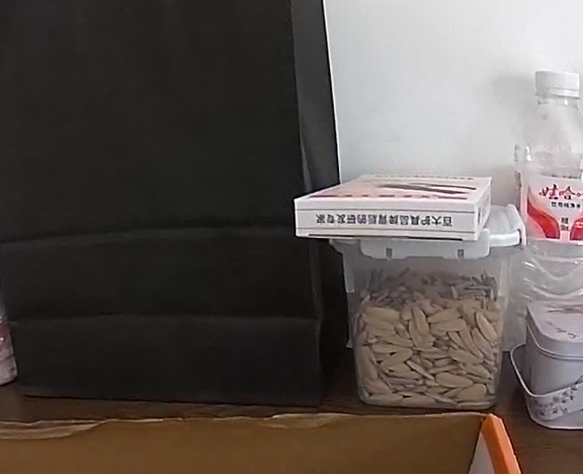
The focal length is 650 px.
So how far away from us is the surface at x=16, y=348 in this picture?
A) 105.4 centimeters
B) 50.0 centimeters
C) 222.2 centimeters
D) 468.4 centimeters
B)
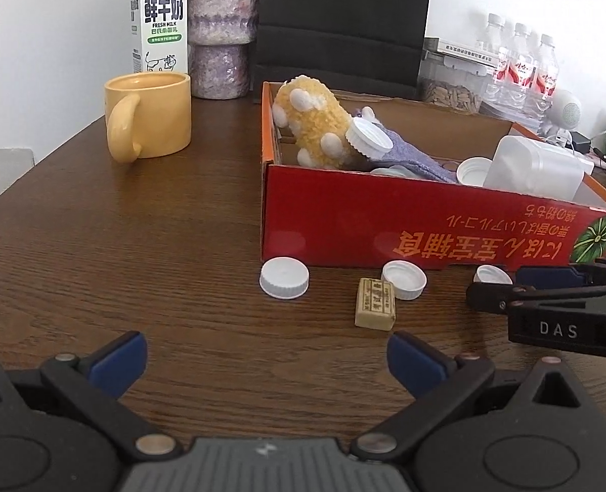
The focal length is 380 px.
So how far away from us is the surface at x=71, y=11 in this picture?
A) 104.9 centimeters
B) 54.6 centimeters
B)
